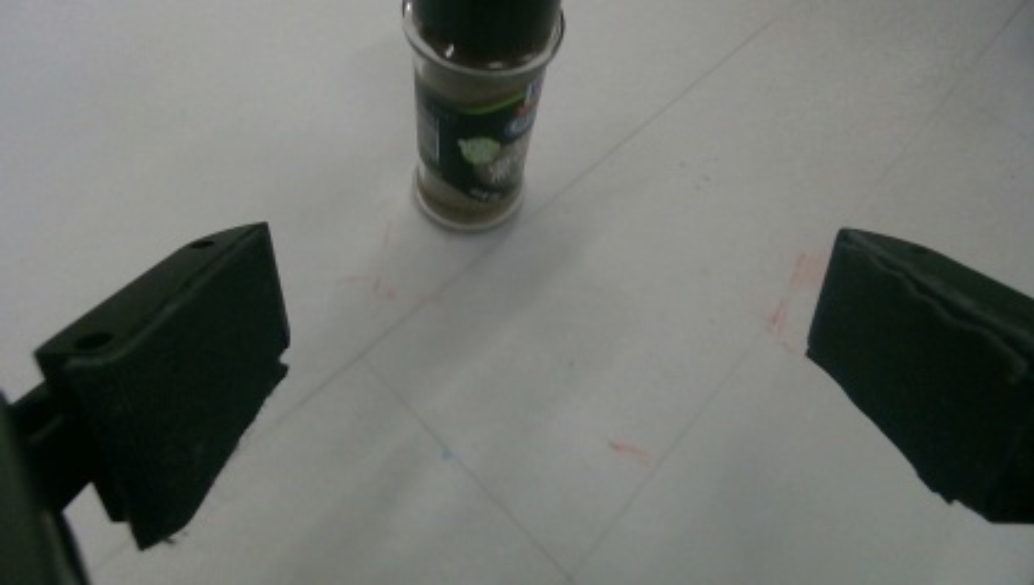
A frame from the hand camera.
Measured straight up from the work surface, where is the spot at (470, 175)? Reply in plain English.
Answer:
It's 1.3 inches up.
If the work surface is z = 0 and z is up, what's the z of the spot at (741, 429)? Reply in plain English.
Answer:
It's 0.0 inches up.
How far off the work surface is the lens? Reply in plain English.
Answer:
It's 6.5 inches up.
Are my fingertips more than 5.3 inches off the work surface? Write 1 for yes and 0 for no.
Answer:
0
